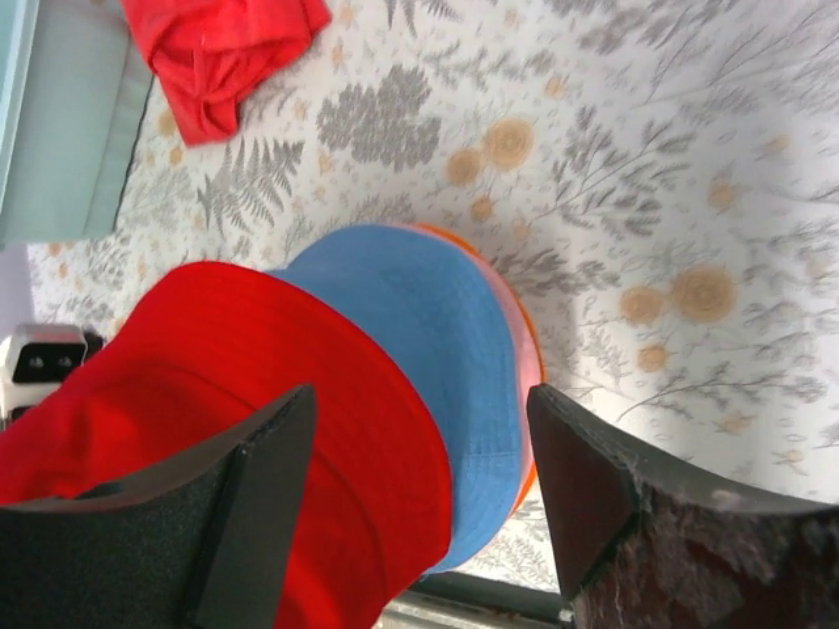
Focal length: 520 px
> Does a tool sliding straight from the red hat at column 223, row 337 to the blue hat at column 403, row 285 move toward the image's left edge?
no
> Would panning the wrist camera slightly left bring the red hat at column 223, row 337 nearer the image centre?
yes
